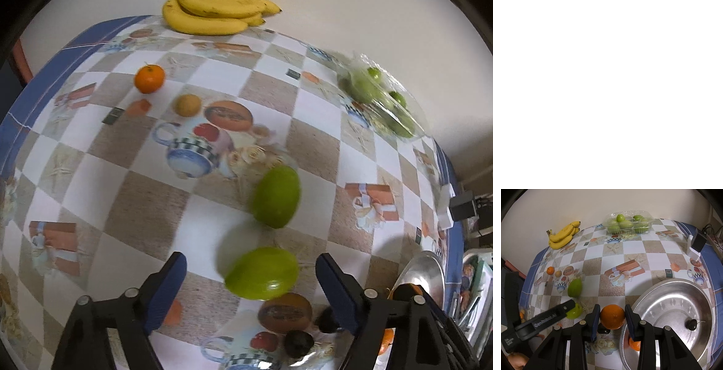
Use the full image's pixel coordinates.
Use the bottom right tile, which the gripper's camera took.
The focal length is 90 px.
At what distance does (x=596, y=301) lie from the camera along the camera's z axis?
0.671 ft

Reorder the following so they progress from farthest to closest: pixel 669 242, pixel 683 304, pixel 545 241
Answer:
pixel 545 241 → pixel 669 242 → pixel 683 304

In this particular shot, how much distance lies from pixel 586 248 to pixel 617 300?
23.3 cm

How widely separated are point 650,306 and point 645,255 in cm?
14.1

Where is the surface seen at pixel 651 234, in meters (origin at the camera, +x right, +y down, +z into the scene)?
(0.146, -0.184, 0.248)

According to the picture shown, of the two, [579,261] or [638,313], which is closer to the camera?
[638,313]

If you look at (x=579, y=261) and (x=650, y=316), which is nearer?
(x=650, y=316)

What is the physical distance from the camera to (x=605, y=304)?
196 millimetres

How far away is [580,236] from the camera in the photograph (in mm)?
360

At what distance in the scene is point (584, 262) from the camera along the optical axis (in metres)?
0.267

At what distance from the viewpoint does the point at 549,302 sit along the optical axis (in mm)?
248

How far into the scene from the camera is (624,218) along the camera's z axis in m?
0.283

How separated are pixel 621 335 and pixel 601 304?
0.298ft

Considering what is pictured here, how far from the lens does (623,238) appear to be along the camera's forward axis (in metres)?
0.269

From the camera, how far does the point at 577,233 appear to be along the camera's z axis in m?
0.389

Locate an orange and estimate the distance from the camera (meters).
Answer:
(612, 317), 0.106 meters

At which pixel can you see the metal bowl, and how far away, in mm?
(674, 282), 142 mm

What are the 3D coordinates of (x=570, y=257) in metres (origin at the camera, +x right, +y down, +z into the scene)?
(-0.165, -0.109, 0.302)

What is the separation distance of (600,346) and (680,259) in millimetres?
320
